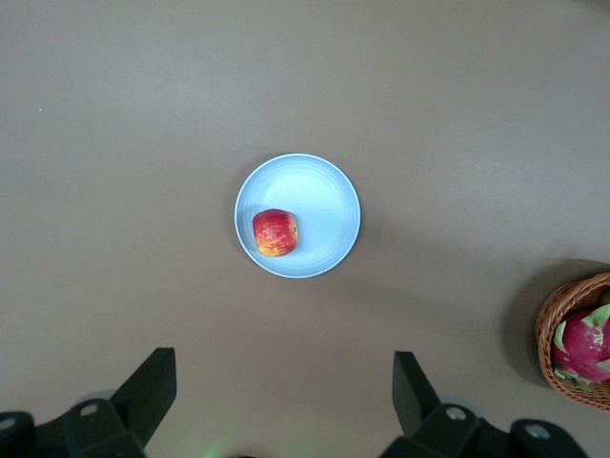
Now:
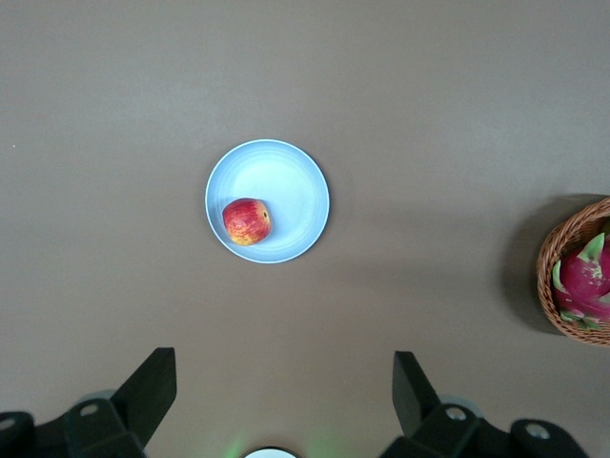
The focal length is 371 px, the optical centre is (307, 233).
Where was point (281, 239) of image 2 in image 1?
[305, 255]
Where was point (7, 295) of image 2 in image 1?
[0, 263]
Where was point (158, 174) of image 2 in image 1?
[190, 167]
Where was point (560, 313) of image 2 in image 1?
[555, 369]
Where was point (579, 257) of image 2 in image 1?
[584, 321]
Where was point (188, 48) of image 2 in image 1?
[246, 47]
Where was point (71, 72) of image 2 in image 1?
[119, 45]
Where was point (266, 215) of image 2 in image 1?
[295, 229]
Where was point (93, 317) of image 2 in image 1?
[91, 300]
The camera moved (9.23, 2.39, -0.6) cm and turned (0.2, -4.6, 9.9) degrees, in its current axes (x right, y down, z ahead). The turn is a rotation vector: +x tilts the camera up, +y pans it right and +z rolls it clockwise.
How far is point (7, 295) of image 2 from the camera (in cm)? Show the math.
Same point in image 1: (0, 263)
Lens distortion: small
Corrected for the turn = (0, 263) rotated by (-0.2, 4.6, -9.9) degrees = (56, 309)
Shift in x = 56 - 7 = 49 px
Pixels from centre = 56 - 307 = -251 px
Depth = (focal length * move right - pixels from centre * move ahead) / shift = (371 * 9.23 - (-251) * (-0.6)) / 49 = (3424.33 - 150.6) / 49 = 3273.73 / 49 = 66.8 cm
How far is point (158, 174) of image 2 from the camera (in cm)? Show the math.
Same point in image 1: (190, 167)
Lens distortion: small
Corrected for the turn = (190, 167) rotated by (-0.2, 4.6, -9.9) degrees = (213, 188)
Shift in x = 213 - 158 = 55 px
Pixels from centre = 213 - 307 = -94 px
Depth = (focal length * move right - pixels from centre * move ahead) / shift = (371 * 9.23 - (-94) * (-0.6)) / 55 = (3424.33 - 56.4) / 55 = 3367.93 / 55 = 61.2 cm
